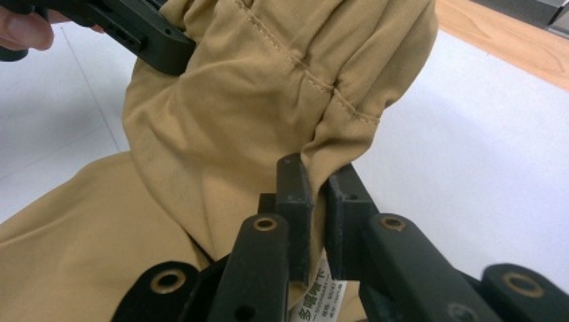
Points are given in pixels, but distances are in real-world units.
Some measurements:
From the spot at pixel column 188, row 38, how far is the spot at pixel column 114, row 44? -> 0.247 m.
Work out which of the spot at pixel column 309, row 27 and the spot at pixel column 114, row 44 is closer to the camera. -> The spot at pixel column 309, row 27.
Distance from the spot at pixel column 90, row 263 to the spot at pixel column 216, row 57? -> 0.124 m.
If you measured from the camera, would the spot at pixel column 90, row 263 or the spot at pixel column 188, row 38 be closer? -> The spot at pixel column 188, row 38.
